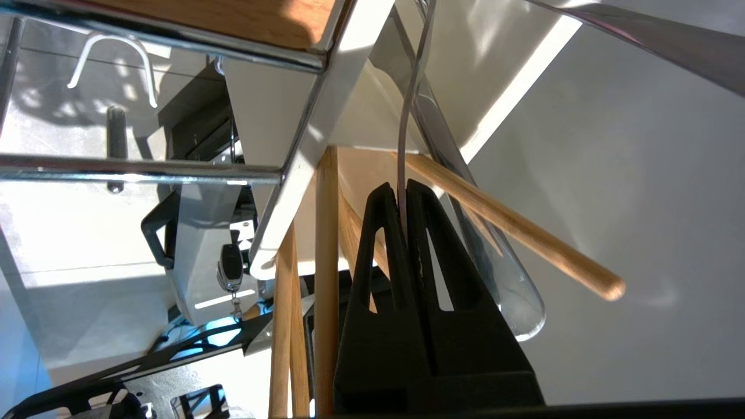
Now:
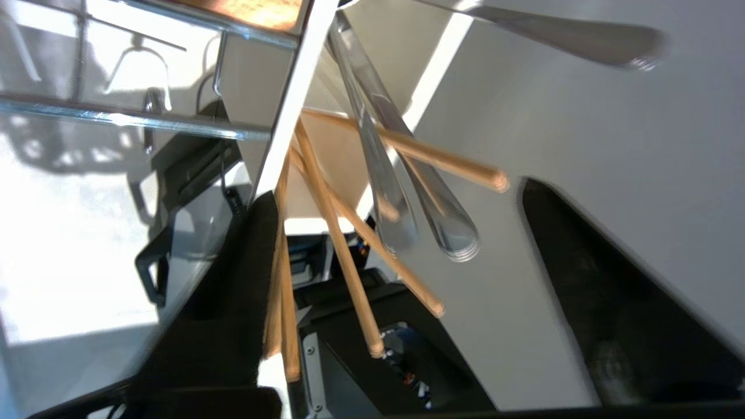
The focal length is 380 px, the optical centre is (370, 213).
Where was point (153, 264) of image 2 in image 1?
[161, 229]
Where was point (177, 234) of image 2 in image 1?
[184, 201]
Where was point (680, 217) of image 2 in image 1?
out of view
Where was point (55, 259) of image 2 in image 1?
[63, 211]
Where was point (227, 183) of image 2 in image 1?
[236, 151]
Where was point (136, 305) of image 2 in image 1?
[144, 259]
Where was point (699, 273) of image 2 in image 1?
out of view
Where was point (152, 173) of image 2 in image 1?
[160, 129]
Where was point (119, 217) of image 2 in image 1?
hidden
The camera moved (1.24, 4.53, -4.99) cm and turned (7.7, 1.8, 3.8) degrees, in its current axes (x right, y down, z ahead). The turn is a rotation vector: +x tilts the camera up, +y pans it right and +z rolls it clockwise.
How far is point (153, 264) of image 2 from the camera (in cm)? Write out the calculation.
Match in image 1: (161, 229)
Lens distortion: small
Corrected for the turn = (161, 229) rotated by (-7.7, -1.8, -3.8) degrees = (145, 296)
Parallax in y = 296 - 264 = 32 px
Pixels from centre = 296 - 213 = 83 px
Depth = (focal length × move down - pixels from centre × move ahead) / parallax = (380 × 4.53 - 83 × (-4.99)) / 32 = (1721.4 - (-414.17)) / 32 = 2135.57 / 32 = 66.7 cm
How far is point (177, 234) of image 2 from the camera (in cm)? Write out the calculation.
Match in image 1: (184, 201)
Lens distortion: small
Corrected for the turn = (184, 201) rotated by (-7.7, -1.8, -3.8) degrees = (169, 265)
Parallax in y = 265 - 234 = 31 px
Pixels from centre = 265 - 213 = 52 px
Depth = (focal length × move down - pixels from centre × move ahead) / parallax = (380 × 4.53 - 52 × (-4.99)) / 31 = (1721.4 - (-259.48)) / 31 = 1980.88 / 31 = 63.9 cm
